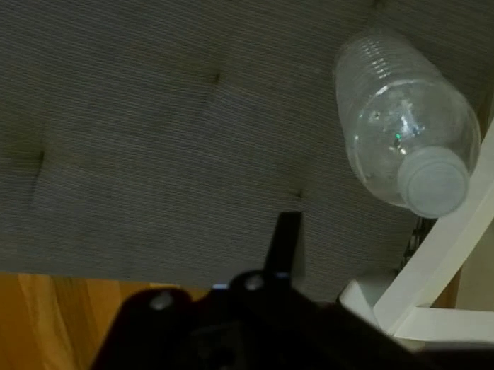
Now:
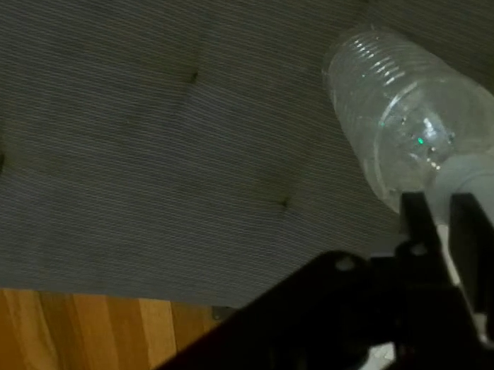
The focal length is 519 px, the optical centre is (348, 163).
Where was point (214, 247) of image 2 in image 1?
[234, 235]
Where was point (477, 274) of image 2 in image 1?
on the gripper
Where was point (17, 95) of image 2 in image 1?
[59, 96]
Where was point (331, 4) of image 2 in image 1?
[343, 11]
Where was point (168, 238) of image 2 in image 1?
[193, 226]
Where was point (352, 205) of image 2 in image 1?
[362, 196]
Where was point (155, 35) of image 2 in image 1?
[184, 41]
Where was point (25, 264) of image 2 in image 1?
[63, 251]
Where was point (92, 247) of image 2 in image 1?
[123, 235]
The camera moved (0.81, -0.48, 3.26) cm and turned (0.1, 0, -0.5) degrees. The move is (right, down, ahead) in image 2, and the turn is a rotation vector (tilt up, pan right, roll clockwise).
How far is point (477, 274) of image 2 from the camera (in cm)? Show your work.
In image 1: it moves with the camera, so can't triangulate
Estimated depth ≈ 13.9 cm
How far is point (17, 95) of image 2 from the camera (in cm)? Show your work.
In image 1: (59, 96)
Lens distortion: small
Without the rotation = (59, 96) rotated by (-0.1, 0, 0.5) degrees = (60, 94)
Disparity in x = 60 − 17 = 43 px
Pixels from centre = 60 − 348 = -288 px
Depth = (focal length × move right − pixels from centre × move ahead) ÷ disparity = (519 × 0.81 − (-288) × 3.26) ÷ 43 = (420.39 − (-938.88)) ÷ 43 = 1359.27 ÷ 43 = 31.6 cm
